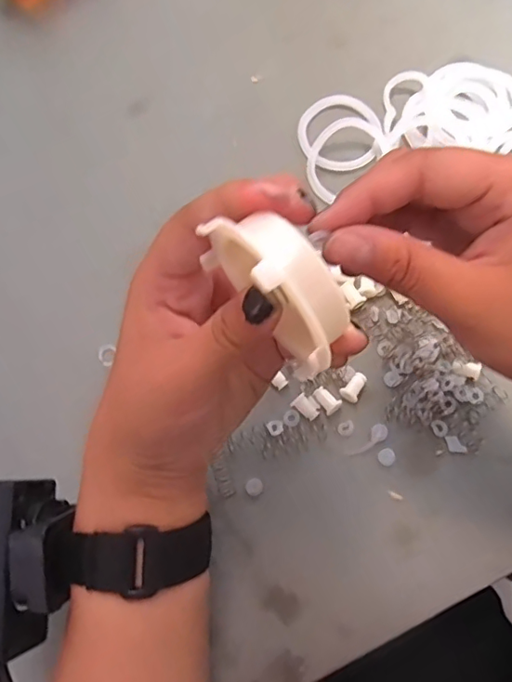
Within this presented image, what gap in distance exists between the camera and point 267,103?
37.6 cm

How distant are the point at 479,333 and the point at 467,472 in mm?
140

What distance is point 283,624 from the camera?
27.3 centimetres

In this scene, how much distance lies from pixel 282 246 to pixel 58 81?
1.020 ft

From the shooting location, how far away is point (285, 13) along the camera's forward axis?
1.304ft

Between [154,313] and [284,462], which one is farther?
[284,462]

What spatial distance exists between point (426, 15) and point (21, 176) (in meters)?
0.32

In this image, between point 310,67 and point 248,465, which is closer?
point 248,465

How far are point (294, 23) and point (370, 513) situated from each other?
34.9 centimetres

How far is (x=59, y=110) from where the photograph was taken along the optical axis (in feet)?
1.22

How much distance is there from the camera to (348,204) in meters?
0.18

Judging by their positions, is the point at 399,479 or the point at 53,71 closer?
the point at 399,479

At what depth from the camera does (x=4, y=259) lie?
350 mm

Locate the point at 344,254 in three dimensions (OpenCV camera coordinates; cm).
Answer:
(3.0, -3.0, 18.0)

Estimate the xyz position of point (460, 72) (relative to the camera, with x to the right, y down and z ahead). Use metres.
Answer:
(0.144, -0.188, 0.365)

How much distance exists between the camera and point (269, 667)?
0.875ft

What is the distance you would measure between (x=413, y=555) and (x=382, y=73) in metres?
0.32

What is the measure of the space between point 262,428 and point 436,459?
0.10m

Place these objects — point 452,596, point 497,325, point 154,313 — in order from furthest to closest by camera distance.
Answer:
point 452,596
point 154,313
point 497,325

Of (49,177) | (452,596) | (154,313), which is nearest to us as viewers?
(154,313)

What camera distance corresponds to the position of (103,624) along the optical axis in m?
0.22

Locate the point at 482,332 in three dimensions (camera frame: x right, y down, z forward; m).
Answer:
(0.078, -0.003, 0.177)

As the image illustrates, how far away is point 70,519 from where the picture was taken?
23.2 cm
